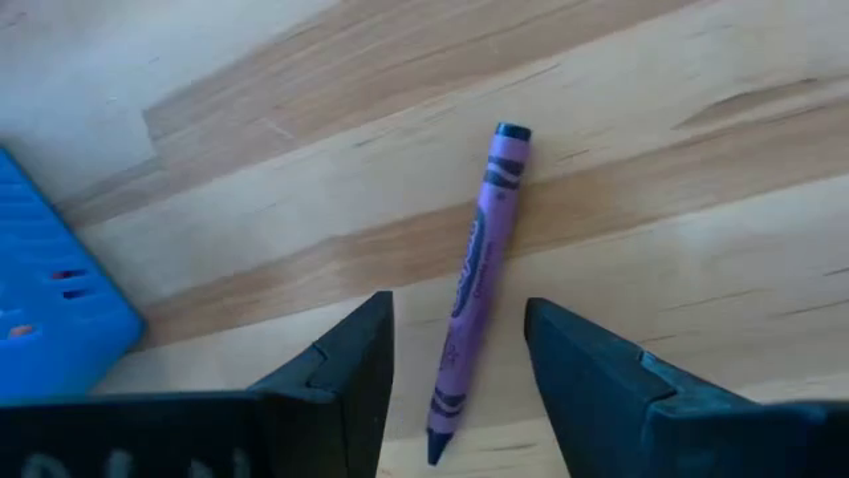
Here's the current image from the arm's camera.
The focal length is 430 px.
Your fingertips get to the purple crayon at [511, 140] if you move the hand 0.6 cm right, 4.4 cm up and 0.5 cm back.
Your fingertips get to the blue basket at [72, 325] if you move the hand 10.9 cm left, 0.7 cm down and 0.5 cm forward.
